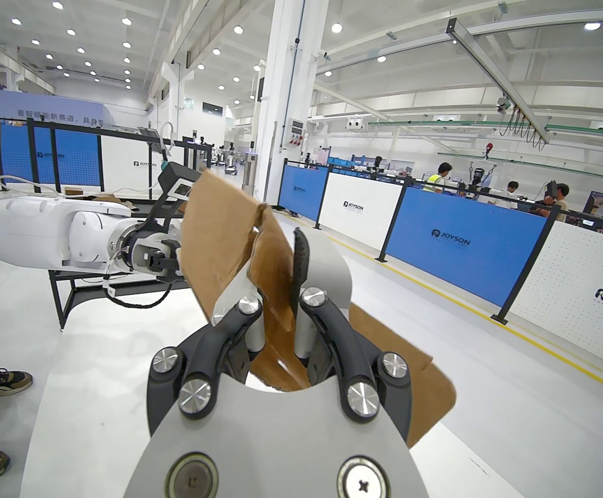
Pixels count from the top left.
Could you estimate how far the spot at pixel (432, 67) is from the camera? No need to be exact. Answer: 395 cm
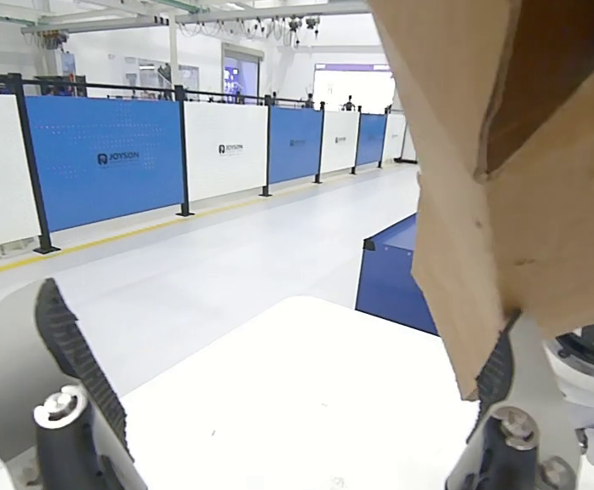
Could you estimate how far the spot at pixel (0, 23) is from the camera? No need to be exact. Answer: 503 cm
